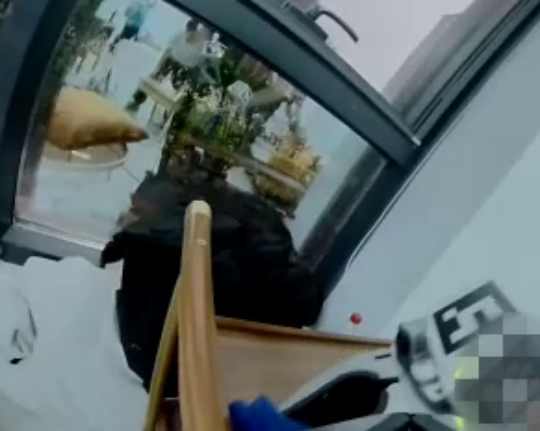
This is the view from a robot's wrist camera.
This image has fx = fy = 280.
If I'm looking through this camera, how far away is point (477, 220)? 51.8 cm.
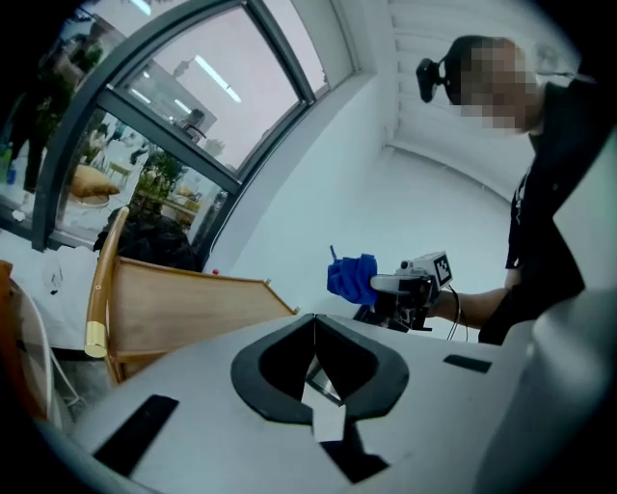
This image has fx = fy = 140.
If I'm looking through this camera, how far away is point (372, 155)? 145.0 cm.
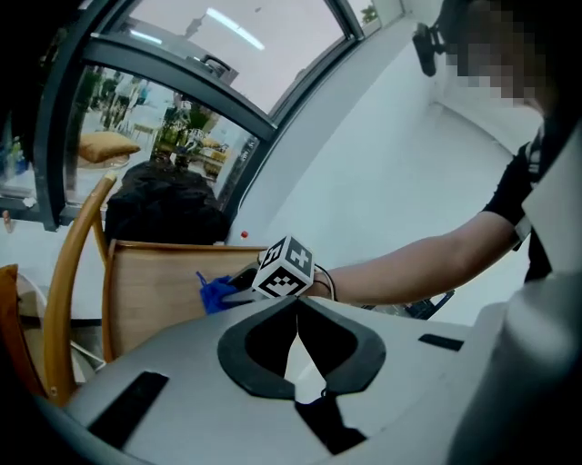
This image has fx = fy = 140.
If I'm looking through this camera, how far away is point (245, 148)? 68.9 cm.
